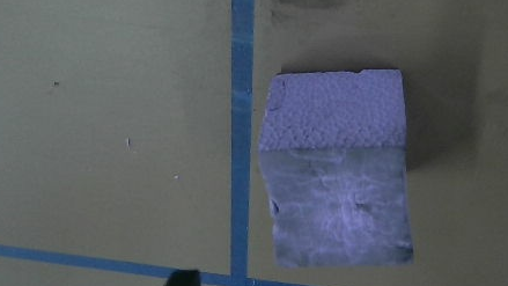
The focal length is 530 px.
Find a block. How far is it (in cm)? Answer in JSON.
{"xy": [332, 139], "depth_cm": 20.0}
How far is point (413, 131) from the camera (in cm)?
25.8
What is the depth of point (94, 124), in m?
0.27
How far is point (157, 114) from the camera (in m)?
0.27
